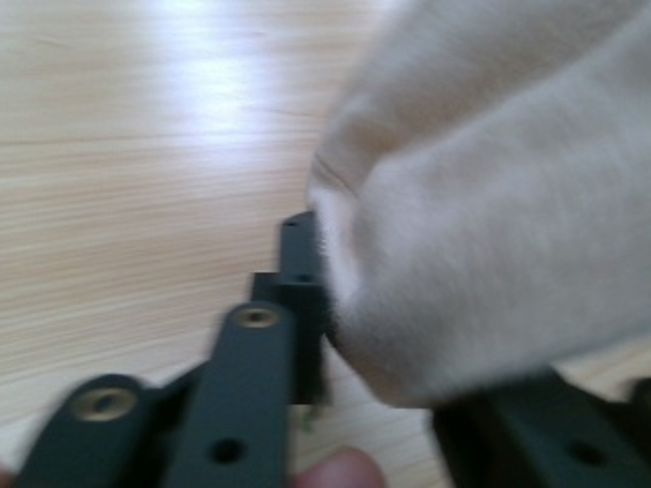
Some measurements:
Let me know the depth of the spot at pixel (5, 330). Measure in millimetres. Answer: 107 millimetres.
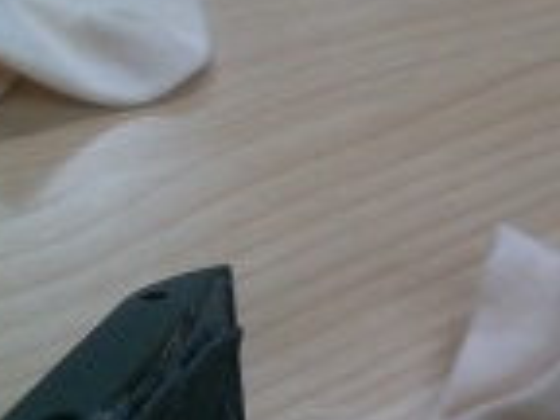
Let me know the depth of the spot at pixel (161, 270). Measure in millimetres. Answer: 171 millimetres.
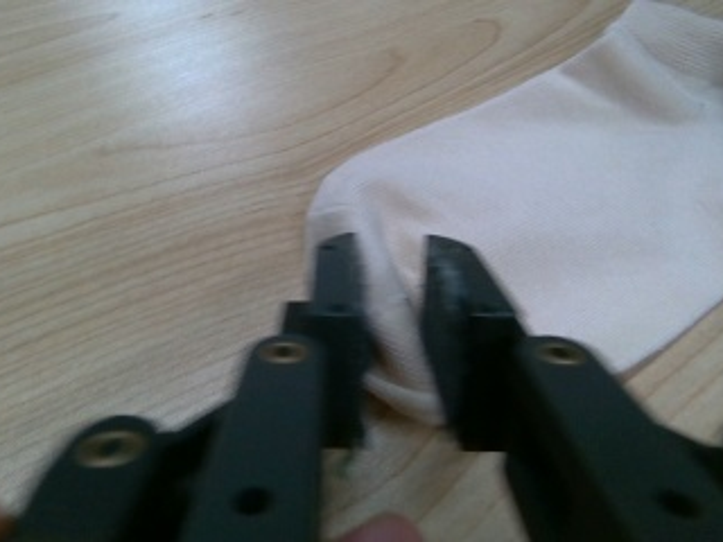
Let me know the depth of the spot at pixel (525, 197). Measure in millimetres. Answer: 118 millimetres.
